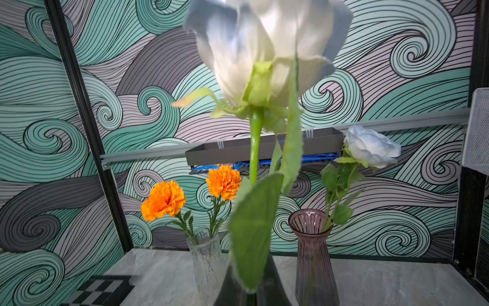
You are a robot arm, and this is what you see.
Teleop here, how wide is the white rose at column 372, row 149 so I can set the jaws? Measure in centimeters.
5.8 centimeters

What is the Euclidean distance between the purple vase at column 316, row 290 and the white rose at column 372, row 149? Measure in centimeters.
~32.2 centimeters

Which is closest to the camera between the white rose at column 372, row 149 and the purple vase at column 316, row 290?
That would be the white rose.

